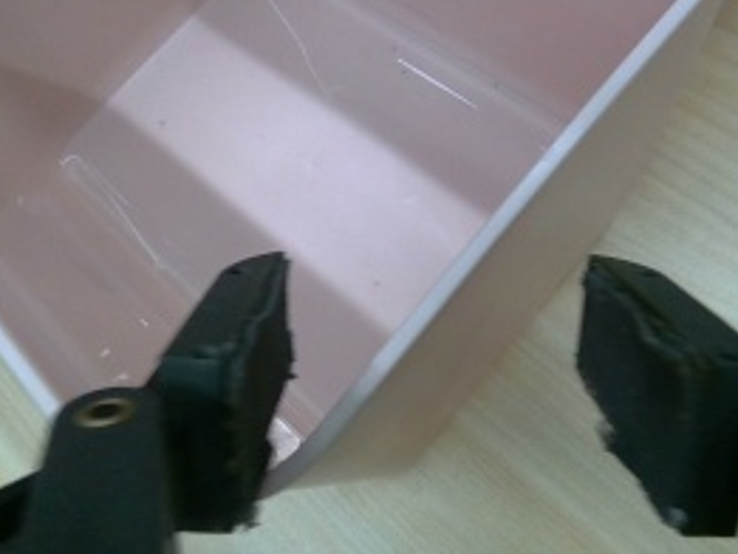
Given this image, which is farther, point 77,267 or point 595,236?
point 77,267

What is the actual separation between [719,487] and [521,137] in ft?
0.577

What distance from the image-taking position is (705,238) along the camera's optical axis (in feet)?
0.674

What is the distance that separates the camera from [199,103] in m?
0.265

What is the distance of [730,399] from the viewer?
0.068 meters

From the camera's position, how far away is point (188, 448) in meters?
0.072

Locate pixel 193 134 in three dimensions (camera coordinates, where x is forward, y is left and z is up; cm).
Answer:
(26.1, 7.4, 6.1)

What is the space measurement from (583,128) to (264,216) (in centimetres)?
17.0

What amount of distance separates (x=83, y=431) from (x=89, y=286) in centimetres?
20.6

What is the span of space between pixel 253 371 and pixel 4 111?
0.221 m

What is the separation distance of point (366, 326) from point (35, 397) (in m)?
0.139

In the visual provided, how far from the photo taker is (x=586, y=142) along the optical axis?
3.11 inches

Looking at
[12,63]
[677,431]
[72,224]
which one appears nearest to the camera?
[677,431]

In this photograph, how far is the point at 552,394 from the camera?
20.2 centimetres

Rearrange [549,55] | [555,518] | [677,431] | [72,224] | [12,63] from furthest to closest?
1. [72,224]
2. [12,63]
3. [549,55]
4. [555,518]
5. [677,431]

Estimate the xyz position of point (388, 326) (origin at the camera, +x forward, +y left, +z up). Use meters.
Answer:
(0.220, -0.007, -0.017)

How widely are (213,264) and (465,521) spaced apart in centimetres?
13.2

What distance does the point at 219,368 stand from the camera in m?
0.070

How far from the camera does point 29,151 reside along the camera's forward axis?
0.256m

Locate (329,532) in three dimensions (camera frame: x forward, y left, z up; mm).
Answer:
(204, 13, -84)

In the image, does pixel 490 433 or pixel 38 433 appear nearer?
pixel 490 433

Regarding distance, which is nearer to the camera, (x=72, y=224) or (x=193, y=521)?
(x=193, y=521)

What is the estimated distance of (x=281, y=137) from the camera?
25.1 centimetres
